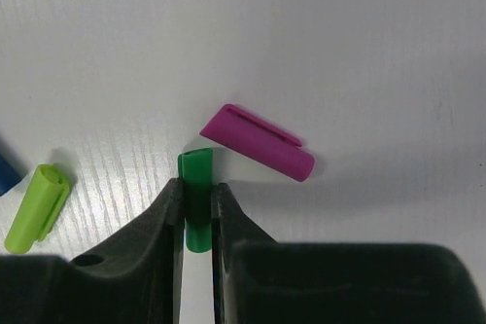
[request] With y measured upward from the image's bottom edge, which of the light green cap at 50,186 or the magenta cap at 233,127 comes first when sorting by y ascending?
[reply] the light green cap
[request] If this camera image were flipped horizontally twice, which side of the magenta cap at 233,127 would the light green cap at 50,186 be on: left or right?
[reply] left
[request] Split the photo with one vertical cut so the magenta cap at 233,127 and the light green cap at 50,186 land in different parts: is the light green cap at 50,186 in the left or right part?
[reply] left
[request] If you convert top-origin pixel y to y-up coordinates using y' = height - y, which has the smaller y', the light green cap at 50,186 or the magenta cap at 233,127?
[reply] the light green cap
